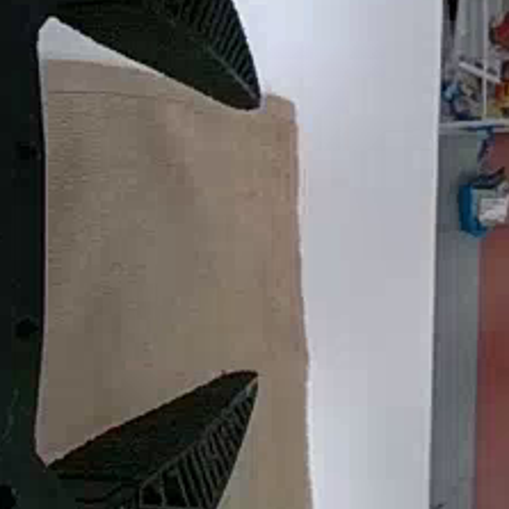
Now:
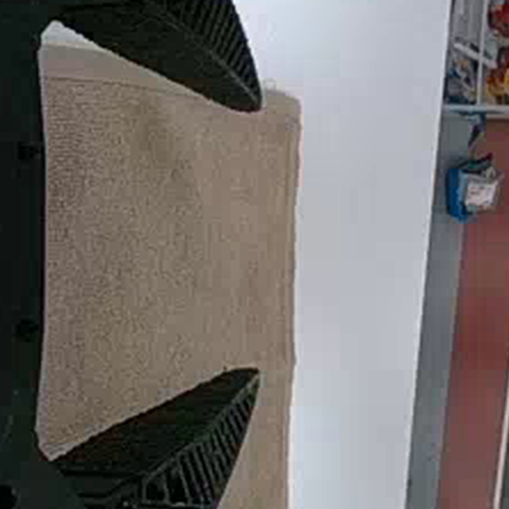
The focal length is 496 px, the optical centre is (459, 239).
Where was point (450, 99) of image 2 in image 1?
[457, 116]
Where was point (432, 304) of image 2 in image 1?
[453, 322]
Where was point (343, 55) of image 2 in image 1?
[337, 71]
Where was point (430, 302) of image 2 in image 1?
[451, 320]
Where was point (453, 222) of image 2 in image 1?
[468, 238]
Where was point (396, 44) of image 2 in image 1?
[389, 58]
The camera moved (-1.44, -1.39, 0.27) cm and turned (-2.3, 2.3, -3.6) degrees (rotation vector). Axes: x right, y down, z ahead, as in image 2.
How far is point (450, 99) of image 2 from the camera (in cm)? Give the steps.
Match in image 1: (457, 116)
Lens distortion: small
With the camera's turn undone = (457, 116) rotated by (2.3, -2.3, 3.6) degrees = (445, 94)
Disparity in x = 445 - 450 = -5 px, too small to triangulate
Estimated depth: about 157.3 cm
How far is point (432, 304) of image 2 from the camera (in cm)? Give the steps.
Match in image 1: (453, 322)
Lens distortion: small
With the camera's turn undone = (453, 322) rotated by (2.3, -2.3, 3.6) degrees = (429, 301)
Disparity in x = 429 - 432 = -3 px, too small to triangulate
Estimated depth: about 216.3 cm
